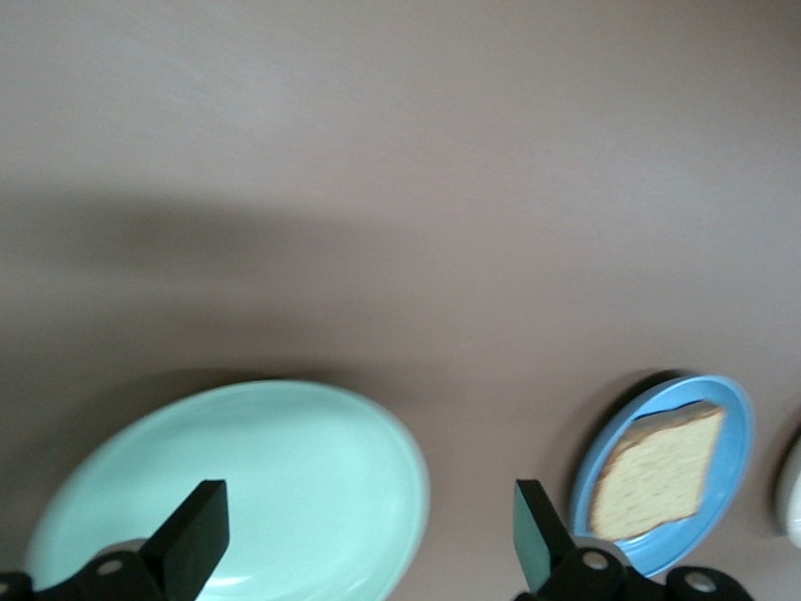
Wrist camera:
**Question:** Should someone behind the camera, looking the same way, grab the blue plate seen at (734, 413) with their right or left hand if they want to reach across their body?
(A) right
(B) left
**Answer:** B

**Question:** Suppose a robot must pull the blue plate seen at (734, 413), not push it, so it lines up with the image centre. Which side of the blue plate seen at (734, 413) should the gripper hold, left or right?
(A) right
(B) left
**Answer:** B

